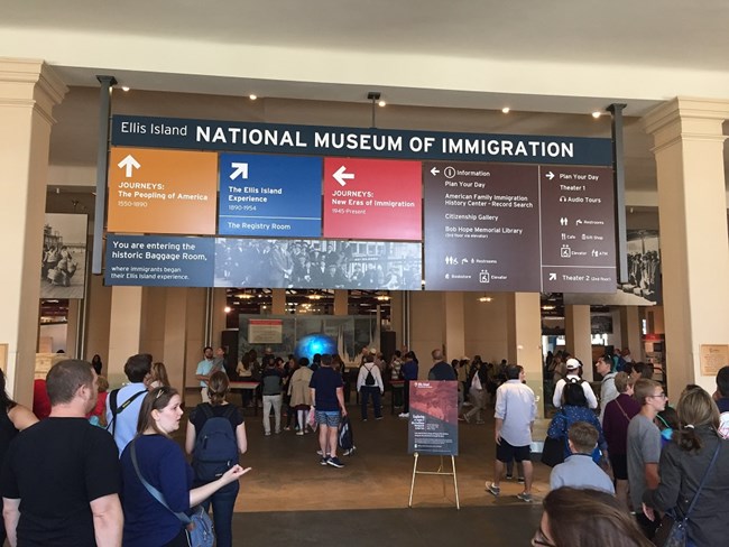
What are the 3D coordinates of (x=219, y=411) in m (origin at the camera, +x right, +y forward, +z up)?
(-0.92, 3.61, -0.88)

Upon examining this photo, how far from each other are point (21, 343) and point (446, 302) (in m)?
14.1

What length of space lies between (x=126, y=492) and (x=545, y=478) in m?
5.72

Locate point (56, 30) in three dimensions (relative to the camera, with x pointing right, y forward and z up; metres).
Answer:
(-2.18, 4.04, 1.72)

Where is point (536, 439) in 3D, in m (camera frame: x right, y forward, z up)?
(2.46, 8.15, -2.38)

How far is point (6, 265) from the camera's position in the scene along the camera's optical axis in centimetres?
391

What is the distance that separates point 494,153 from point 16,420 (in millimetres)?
3578

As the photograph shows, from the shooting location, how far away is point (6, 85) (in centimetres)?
400

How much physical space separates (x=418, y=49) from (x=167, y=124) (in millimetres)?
1963

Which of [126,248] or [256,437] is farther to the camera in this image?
[256,437]

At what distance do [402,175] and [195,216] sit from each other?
62.1 inches

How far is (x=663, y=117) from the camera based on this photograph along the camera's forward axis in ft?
15.6

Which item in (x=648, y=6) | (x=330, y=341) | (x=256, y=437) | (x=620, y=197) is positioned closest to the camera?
(x=648, y=6)

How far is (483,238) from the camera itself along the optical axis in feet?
14.4

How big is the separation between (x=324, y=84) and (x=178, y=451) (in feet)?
9.80

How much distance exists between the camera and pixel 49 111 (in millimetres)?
4309

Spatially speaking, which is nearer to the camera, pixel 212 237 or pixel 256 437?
pixel 212 237

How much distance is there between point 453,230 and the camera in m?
4.38

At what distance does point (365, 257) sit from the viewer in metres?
4.29

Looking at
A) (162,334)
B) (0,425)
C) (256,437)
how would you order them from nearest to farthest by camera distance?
1. (0,425)
2. (256,437)
3. (162,334)

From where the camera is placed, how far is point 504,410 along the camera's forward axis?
5.74 m

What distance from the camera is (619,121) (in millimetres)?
4645

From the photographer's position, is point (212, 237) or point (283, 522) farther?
point (283, 522)
